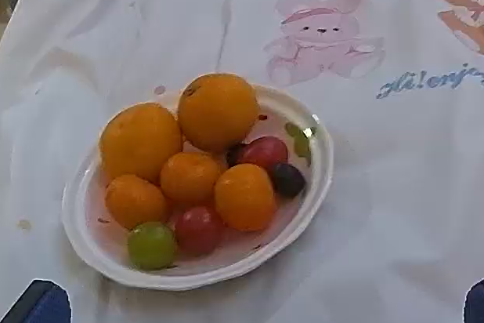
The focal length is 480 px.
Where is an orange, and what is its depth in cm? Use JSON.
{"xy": [135, 143], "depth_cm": 33.2}
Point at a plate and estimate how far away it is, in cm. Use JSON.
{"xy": [96, 239], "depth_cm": 31.4}
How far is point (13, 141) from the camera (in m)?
0.396
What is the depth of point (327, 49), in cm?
42.8
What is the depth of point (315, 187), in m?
0.306
